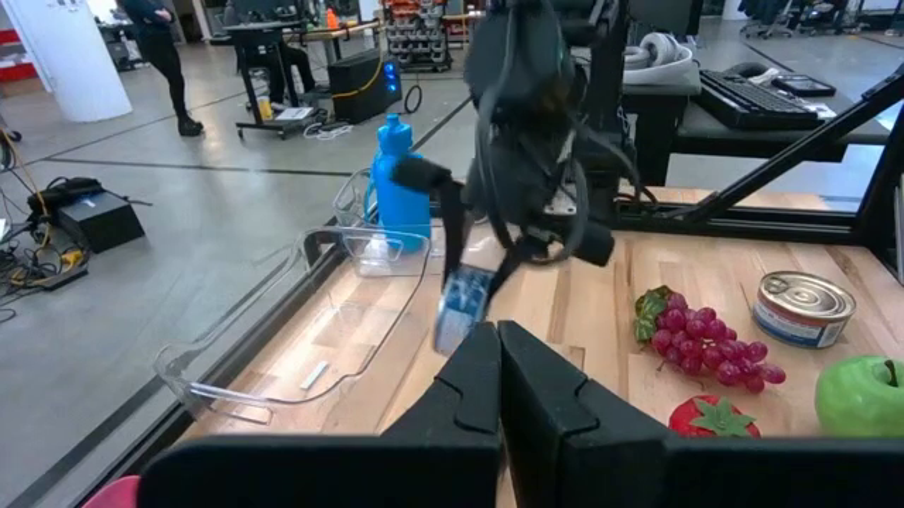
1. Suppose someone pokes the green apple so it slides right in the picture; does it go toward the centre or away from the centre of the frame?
Away from the centre.
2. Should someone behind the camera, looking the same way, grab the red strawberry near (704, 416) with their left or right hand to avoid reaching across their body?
Right.
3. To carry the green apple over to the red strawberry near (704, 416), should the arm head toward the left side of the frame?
Yes.
